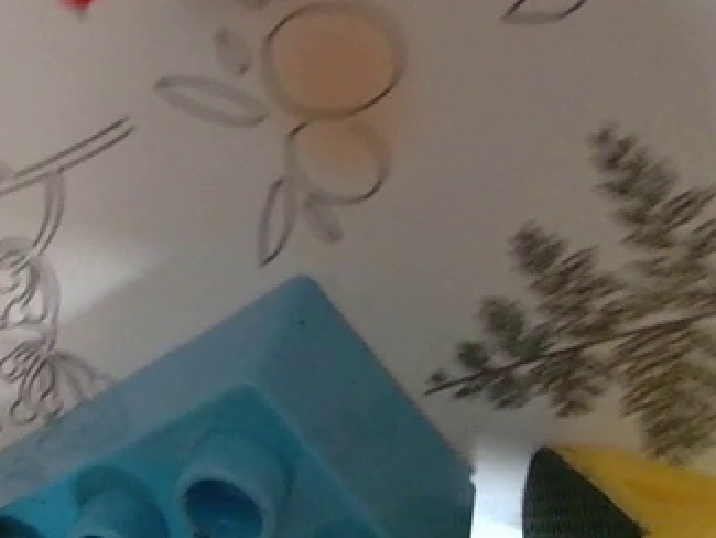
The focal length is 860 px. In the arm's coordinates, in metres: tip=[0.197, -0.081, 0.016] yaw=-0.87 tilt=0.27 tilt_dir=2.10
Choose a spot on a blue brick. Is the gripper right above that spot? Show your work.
Blue brick: pixel (232, 503)
Going straight down, the gripper lands at: (255, 487)
Gap right in the image ~ 0.000 m
Gap up in the image ~ 0.006 m
Image right, in the arm's axes = (cos(yaw), sin(yaw)) = (cos(-0.87), sin(-0.87)) = (0.645, -0.764)
Image up, in the arm's axes = (-sin(yaw), cos(yaw)) = (0.764, 0.645)
Move = gap right * image right + gap up * image up = 0.000 * (0.645, -0.764) + 0.006 * (0.764, 0.645) = (0.005, 0.004) m
New position = tip + move = (0.197, -0.081) + (0.005, 0.004) = (0.202, -0.077) m
Distance to move = sqrt(0.005**2 + 0.004**2) = 0.006 m
Lined up (within 0.02 m)? 0.006 < 0.02, so yes
